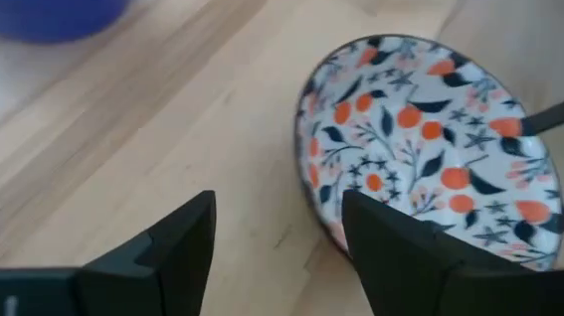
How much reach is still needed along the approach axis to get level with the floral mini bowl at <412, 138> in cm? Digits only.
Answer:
7.6
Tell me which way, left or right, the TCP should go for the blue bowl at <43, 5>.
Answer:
left
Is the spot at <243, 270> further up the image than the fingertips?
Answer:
no
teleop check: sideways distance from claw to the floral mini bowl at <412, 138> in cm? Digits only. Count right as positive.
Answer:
7.9
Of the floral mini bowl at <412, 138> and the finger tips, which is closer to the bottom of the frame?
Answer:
the finger tips
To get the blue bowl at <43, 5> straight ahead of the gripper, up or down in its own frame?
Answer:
up
